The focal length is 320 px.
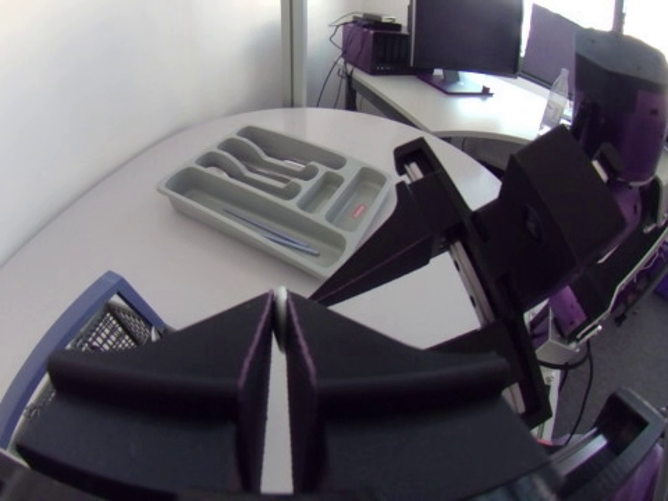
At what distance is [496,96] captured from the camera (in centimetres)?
121.1

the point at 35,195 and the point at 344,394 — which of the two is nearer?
the point at 344,394

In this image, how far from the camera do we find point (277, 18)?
949 millimetres

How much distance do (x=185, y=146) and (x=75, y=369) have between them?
785 millimetres

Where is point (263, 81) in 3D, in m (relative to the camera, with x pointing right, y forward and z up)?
(-0.247, 1.046, 0.637)

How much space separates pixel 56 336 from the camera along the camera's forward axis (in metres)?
0.139

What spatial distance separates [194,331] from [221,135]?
78.7cm

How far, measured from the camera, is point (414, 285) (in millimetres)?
472

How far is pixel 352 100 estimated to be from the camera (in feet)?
4.494

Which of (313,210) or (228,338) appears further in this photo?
(313,210)

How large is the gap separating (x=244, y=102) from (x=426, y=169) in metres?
1.025

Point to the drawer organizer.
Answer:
(270,188)

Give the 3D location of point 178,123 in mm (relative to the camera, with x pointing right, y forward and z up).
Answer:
(-431, 762, 361)

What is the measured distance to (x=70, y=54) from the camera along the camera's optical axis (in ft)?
1.225

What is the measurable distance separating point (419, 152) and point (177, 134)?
2.727ft

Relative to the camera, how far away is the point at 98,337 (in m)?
0.249

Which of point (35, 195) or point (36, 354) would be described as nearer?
point (36, 354)

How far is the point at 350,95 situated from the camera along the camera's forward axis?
1347 mm
